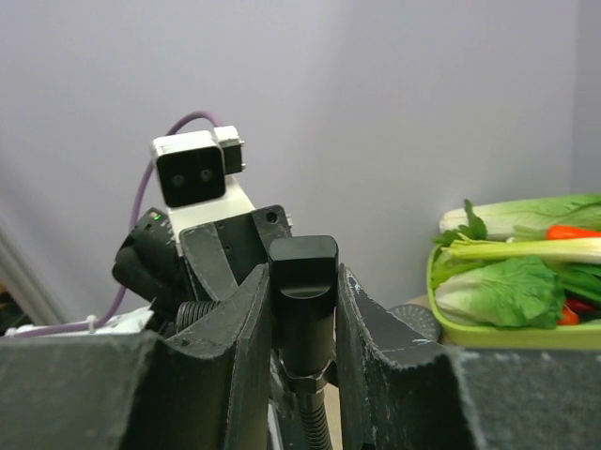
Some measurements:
Relative to the camera, the point at (444, 203) sits at a depth of 745 millimeters.
The point at (126, 95) and the point at (384, 306) differ in depth, and the closer of them is the point at (126, 95).
The point at (126, 95) and the point at (384, 306) are 622 millimeters apart.
The distance between the lens and the point at (311, 113) is 621 millimeters.
